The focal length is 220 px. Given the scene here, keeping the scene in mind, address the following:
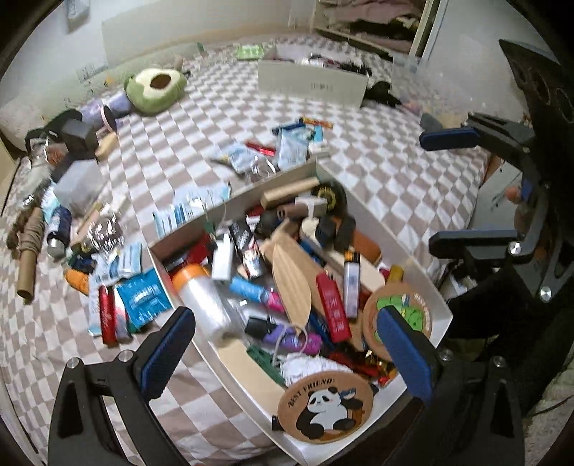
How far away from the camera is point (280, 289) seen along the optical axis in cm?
22.2

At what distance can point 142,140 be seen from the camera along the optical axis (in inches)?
16.20

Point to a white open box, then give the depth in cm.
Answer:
(436, 292), 24.4 cm

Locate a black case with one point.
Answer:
[77,138]

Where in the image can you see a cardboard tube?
(29,258)

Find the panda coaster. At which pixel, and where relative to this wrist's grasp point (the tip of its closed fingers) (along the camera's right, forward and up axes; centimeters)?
[325,407], offset (3.9, 3.9, -12.2)

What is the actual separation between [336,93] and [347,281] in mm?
542

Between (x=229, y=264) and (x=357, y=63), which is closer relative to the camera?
(x=229, y=264)

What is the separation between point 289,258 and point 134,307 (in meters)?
0.199

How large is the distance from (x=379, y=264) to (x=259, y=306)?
18.6 cm

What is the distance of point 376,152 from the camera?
1.400 ft

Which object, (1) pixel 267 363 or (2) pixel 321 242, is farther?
(2) pixel 321 242

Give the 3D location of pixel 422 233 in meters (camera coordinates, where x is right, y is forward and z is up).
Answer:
(0.237, 0.327, 0.021)

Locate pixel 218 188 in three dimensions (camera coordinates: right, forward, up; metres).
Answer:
(-0.107, 0.337, 0.092)

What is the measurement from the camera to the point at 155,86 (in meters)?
0.408

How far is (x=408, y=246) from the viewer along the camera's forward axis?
0.313 meters

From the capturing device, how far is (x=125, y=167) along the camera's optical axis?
0.368m

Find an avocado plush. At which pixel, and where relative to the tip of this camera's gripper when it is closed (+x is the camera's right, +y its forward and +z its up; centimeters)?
(156,90), offset (-34.8, 28.0, 45.8)

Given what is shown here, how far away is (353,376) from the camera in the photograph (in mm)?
176

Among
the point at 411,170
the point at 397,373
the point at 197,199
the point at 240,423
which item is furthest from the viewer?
the point at 411,170

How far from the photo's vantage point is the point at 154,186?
344 millimetres

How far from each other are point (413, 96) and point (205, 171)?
696 mm
